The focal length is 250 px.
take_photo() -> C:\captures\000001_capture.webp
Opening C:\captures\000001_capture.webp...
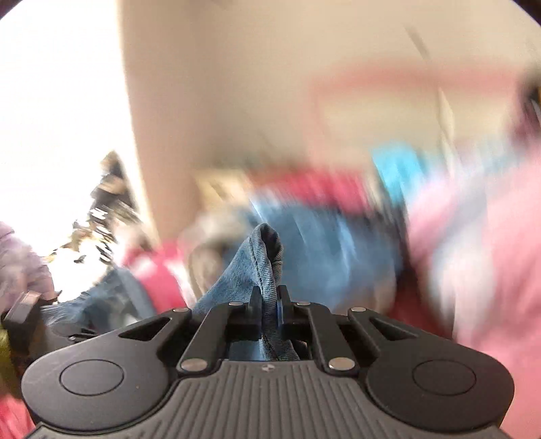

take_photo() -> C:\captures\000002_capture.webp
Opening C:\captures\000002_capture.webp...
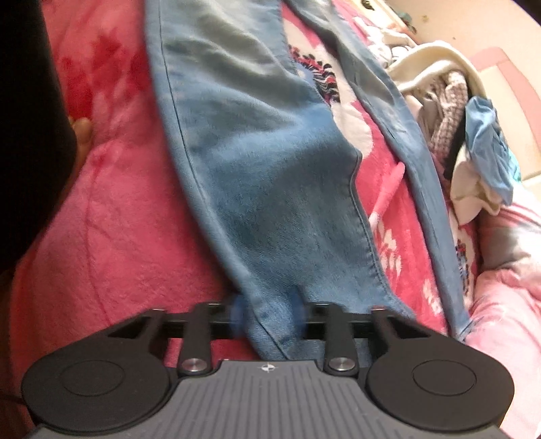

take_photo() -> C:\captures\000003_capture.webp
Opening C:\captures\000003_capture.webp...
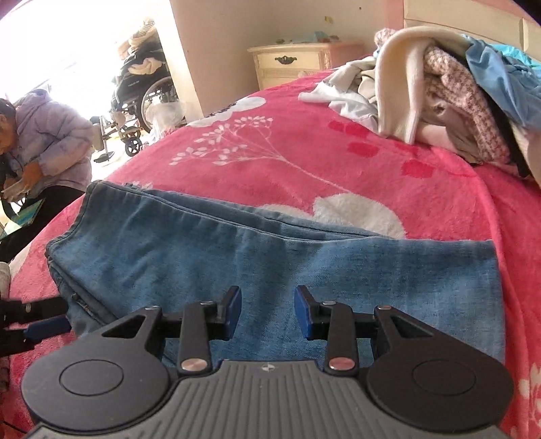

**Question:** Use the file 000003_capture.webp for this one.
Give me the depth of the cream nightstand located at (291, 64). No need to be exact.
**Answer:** Around 1109 mm.

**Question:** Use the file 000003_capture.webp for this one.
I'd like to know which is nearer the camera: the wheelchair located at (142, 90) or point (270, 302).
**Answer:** Point (270, 302).

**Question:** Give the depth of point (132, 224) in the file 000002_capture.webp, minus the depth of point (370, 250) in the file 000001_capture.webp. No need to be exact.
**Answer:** -212 mm.

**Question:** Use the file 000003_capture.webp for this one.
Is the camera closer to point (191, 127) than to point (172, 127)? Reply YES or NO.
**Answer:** YES.

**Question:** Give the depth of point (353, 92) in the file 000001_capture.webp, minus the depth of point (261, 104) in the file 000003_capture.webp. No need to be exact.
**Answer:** 491 mm.

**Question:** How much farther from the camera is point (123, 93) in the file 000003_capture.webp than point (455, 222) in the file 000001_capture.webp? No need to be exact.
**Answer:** 1090 mm.

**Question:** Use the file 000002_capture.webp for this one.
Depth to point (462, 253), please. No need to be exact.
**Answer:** Around 390 mm.

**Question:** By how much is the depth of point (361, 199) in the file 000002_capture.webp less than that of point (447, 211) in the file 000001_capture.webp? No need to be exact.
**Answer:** 58 mm.

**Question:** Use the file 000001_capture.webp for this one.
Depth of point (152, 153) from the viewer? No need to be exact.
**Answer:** Around 1506 mm.

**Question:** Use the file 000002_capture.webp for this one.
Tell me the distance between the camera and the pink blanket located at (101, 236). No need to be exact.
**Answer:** Around 121 mm.

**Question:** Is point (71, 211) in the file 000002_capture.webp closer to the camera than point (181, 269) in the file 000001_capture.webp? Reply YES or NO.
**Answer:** YES.

